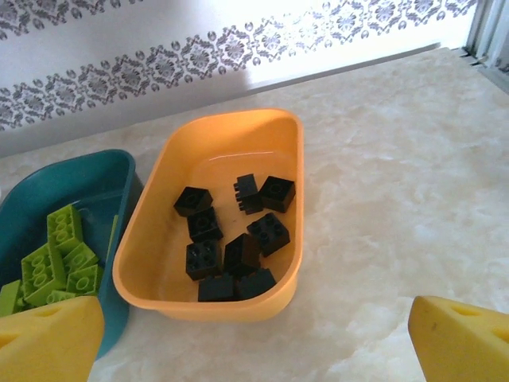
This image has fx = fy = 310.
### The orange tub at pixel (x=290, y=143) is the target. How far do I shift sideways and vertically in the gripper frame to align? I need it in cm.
Right by 4 centimeters, down by 4 centimeters

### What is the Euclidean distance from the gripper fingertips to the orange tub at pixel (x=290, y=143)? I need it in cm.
Around 31 centimeters

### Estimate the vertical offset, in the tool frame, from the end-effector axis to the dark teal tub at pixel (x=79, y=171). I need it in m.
Down by 0.08 meters

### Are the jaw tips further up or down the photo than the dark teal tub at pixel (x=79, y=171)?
Down

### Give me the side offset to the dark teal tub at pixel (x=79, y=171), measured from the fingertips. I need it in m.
Left by 0.22 meters

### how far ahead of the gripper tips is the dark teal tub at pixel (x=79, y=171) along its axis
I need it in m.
Around 0.31 meters

